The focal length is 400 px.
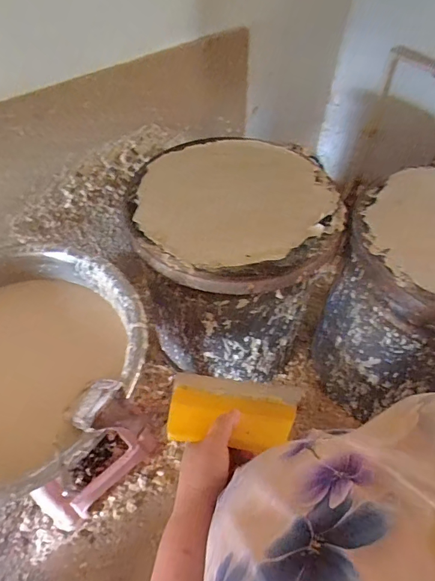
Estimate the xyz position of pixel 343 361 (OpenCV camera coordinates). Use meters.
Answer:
(0.383, 0.217, 1.205)

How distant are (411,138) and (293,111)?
18.66 inches

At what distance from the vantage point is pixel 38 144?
1.095m

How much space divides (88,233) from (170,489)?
898 mm

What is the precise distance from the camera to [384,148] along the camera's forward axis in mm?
1591

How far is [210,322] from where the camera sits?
1065mm

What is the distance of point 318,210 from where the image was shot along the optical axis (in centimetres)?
99.3

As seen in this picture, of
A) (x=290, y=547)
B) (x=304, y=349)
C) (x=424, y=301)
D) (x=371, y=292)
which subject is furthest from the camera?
(x=304, y=349)

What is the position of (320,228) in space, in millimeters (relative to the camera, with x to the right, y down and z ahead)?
(242, -145, 932)

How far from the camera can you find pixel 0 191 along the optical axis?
112.7 cm

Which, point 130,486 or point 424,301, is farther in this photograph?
point 130,486

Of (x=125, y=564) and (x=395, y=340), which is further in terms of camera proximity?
(x=125, y=564)

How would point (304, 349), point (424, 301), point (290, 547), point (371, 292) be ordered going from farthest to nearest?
point (304, 349), point (371, 292), point (424, 301), point (290, 547)

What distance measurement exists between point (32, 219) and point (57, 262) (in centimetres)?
37.3

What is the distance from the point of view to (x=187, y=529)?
358 mm

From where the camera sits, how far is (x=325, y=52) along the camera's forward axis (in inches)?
45.01

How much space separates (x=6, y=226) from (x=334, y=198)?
0.958 metres

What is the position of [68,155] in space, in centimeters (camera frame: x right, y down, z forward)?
(-43.9, -39.8, 117.0)

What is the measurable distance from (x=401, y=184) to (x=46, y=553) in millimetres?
1419

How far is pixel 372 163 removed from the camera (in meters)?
1.690

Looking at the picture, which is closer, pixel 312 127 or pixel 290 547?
pixel 290 547

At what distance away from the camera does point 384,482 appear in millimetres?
224

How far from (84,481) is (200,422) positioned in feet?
3.237
